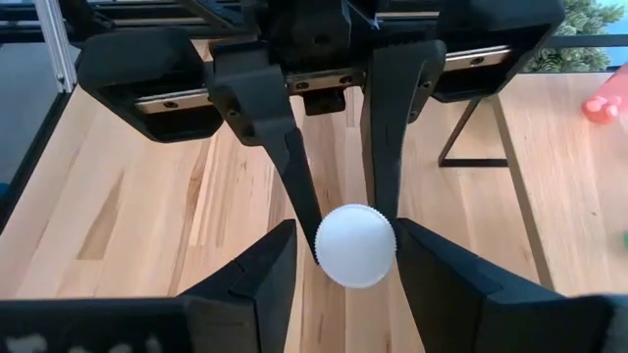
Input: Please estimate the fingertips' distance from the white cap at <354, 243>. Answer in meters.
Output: 0.009 m
